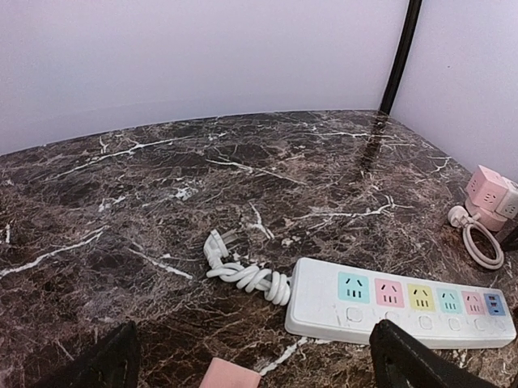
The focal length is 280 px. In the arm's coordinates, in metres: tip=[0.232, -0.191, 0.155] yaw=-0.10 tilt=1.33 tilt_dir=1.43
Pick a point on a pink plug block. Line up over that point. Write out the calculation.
Pink plug block: at (223, 373)
Going straight down, the gripper lands: below the picture
Gap right in the picture ≈ -0.009 m
Gap up in the picture ≈ 0.019 m
Picture right, in the arm's axes = (cos(yaw), sin(yaw)) = (cos(-0.10), sin(-0.10)) = (0.995, -0.100)
Picture up, in the arm's axes = (-sin(yaw), cos(yaw)) = (0.100, 0.995)
Move = gap right × picture right + gap up × picture up = -0.009 × (0.995, -0.100) + 0.019 × (0.100, 0.995) = (-0.007, 0.020) m
Goal = tip + move = (0.232, -0.191) + (-0.007, 0.020) = (0.225, -0.171) m
Length of the move = √((-0.007)² + 0.020²) = 0.021 m
Already lined up (within 0.02 m)? 0.021 ≥ 0.02, so no
